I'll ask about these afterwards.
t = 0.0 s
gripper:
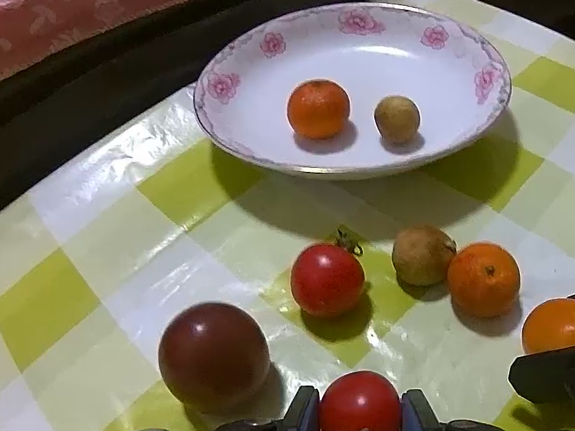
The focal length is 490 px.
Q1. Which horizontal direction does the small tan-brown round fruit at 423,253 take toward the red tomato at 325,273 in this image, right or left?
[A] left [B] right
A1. A

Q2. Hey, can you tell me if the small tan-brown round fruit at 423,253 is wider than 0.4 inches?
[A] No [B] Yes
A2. B

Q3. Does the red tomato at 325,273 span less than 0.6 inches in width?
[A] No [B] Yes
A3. A

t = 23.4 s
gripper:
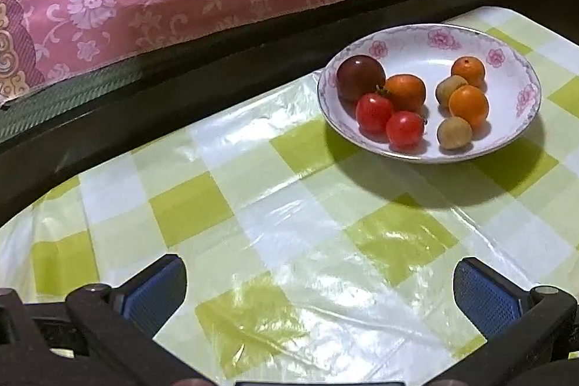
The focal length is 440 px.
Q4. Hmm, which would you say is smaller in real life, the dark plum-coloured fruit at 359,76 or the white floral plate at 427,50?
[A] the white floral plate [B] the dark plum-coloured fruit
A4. B

